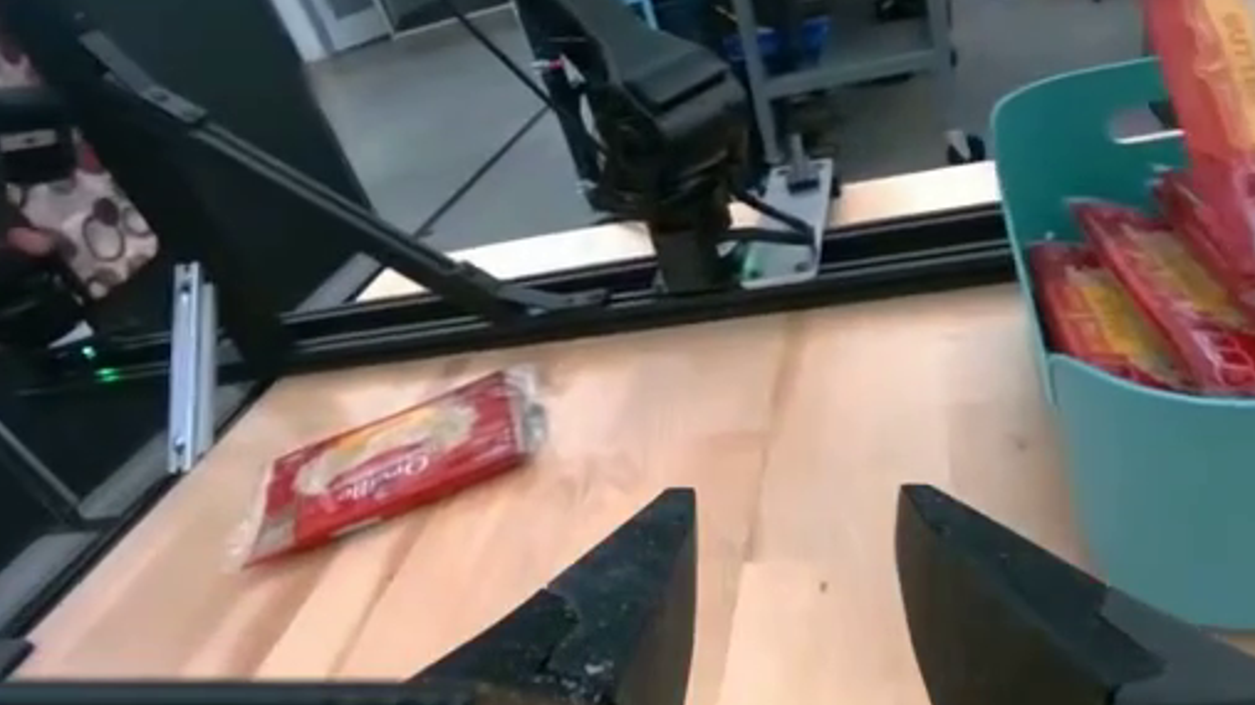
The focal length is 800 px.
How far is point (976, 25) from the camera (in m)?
3.439
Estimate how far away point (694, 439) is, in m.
0.438
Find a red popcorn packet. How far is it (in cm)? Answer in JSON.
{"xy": [412, 458], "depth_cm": 46.9}
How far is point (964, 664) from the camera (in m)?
0.083
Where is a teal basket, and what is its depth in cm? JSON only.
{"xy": [1248, 550], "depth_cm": 23.7}
